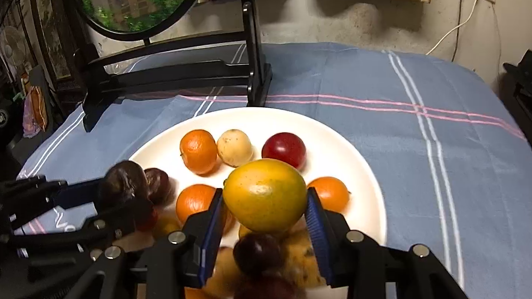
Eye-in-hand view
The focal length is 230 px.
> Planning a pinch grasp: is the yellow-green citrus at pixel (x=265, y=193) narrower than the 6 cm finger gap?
Yes
